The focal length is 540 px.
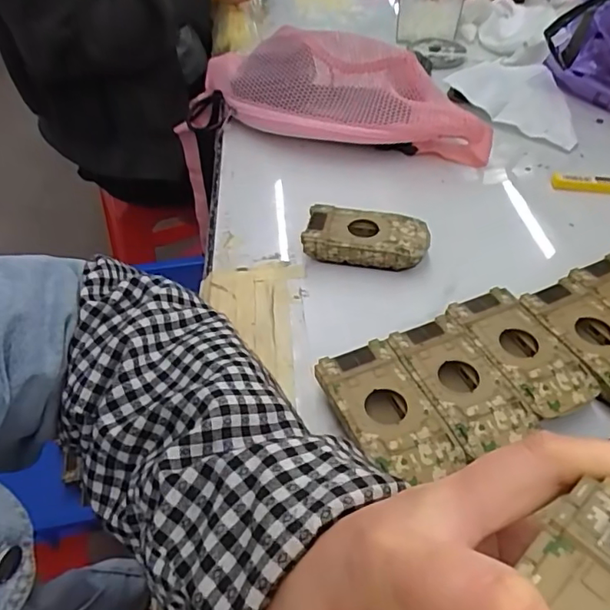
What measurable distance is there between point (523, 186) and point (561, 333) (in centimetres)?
22.5

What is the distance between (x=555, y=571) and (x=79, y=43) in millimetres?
807

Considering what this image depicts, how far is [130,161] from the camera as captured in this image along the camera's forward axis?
2.869 feet

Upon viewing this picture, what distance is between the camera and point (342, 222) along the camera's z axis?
0.436 metres

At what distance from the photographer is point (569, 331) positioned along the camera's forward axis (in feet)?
1.147

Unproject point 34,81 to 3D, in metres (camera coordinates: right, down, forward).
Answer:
(-0.415, -0.342, 0.823)

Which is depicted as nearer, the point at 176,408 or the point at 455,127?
the point at 176,408

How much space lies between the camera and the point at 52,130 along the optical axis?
2.944 feet

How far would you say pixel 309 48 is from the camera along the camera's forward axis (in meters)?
0.541

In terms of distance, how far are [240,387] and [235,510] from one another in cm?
7.0

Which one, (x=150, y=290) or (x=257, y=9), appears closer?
(x=150, y=290)

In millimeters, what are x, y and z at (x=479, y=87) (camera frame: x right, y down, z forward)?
(200, -249, 618)

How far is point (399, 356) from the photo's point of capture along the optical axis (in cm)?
33.6

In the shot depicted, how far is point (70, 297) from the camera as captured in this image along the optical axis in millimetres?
308

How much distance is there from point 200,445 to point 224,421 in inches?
0.59

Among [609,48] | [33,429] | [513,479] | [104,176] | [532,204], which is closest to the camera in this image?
[513,479]

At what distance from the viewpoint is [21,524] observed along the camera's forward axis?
0.258 m

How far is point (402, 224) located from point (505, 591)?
0.337 meters

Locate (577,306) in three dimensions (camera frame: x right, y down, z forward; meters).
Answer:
(0.185, 0.001, 0.366)

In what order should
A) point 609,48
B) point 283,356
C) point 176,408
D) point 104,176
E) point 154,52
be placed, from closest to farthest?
1. point 176,408
2. point 283,356
3. point 609,48
4. point 154,52
5. point 104,176

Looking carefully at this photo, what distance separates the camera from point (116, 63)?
0.764 meters

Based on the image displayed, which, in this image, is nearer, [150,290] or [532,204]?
[150,290]

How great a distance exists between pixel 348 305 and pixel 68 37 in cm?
59.4
